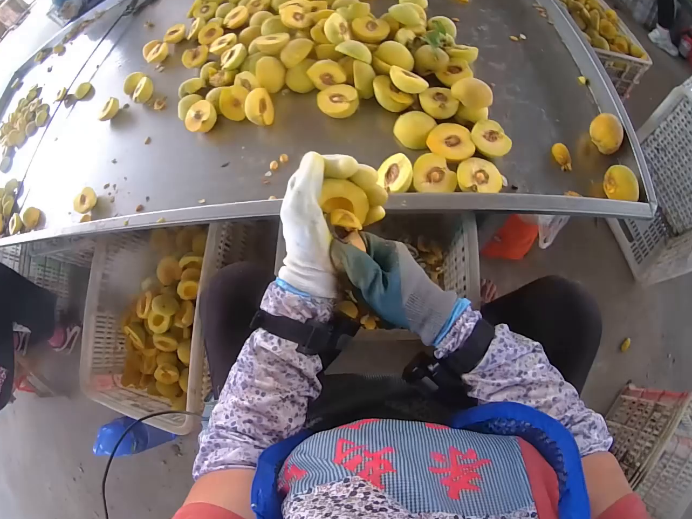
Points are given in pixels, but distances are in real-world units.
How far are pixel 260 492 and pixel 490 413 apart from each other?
0.228 metres

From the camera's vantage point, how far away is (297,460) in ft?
0.766

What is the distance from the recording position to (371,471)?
0.682ft

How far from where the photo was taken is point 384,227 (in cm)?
75.1

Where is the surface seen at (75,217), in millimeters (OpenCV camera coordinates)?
(-550, -92, 511)

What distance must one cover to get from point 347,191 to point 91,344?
70.2 cm

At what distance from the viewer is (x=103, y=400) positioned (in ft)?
1.740

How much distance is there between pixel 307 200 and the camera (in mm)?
288

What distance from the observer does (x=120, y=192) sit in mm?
507

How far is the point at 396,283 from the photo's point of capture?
1.020ft

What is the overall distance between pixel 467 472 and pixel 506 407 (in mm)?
93

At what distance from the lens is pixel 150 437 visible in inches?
24.72

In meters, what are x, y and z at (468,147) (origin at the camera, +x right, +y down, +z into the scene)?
(0.168, -0.149, 0.408)

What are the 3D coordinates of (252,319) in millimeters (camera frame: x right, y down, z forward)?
(-95, 62, 326)

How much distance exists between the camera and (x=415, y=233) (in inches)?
30.77
